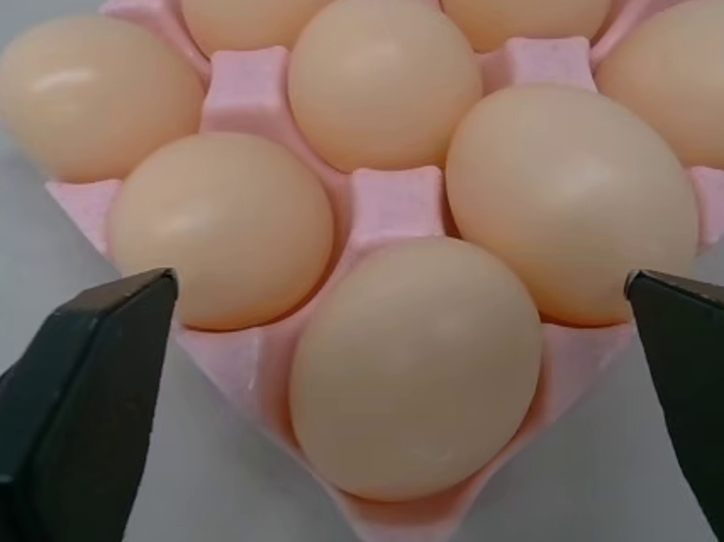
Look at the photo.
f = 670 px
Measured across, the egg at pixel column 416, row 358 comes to 0.037 m.
